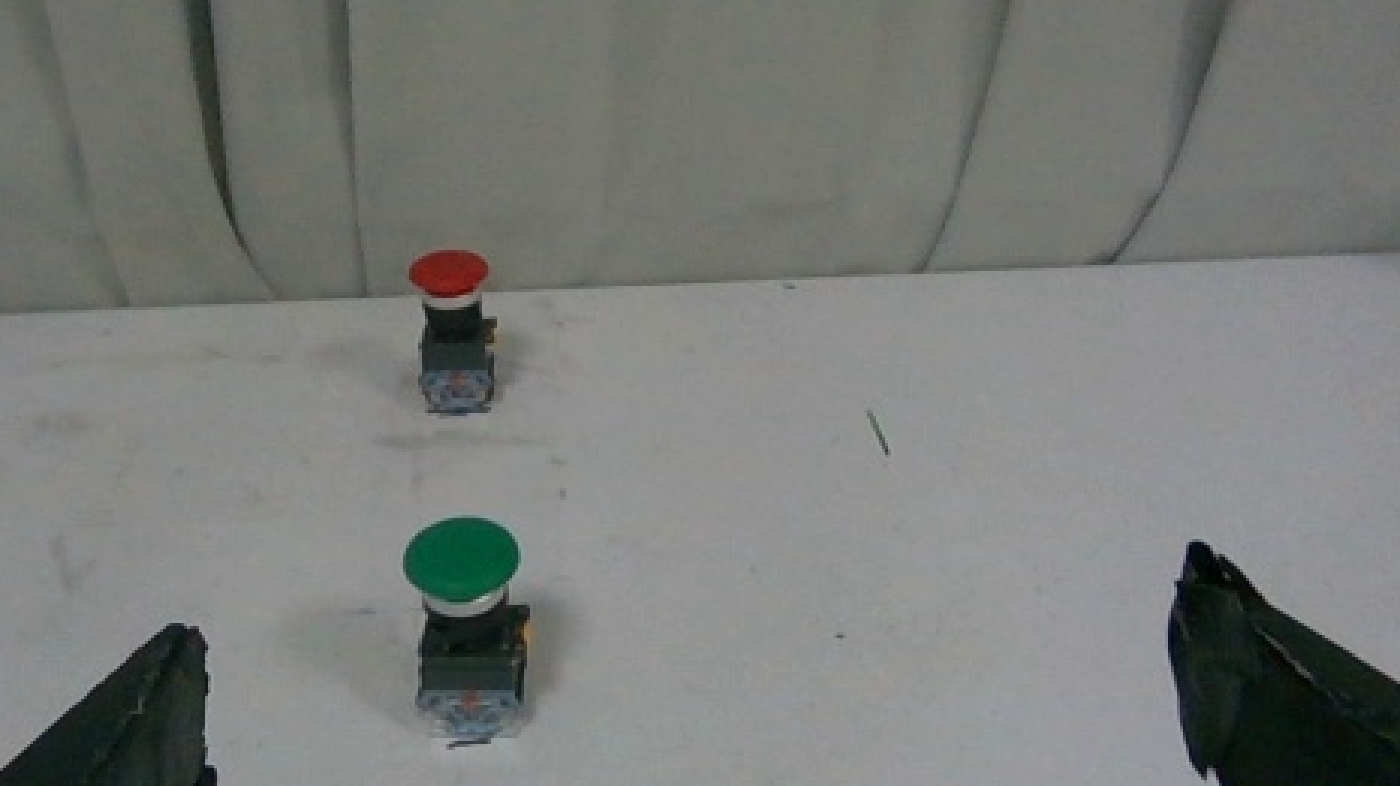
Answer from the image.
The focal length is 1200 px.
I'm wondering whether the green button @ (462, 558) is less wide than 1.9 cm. No
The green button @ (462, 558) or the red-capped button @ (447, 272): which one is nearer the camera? The green button
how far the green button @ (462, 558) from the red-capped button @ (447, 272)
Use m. 0.214 m
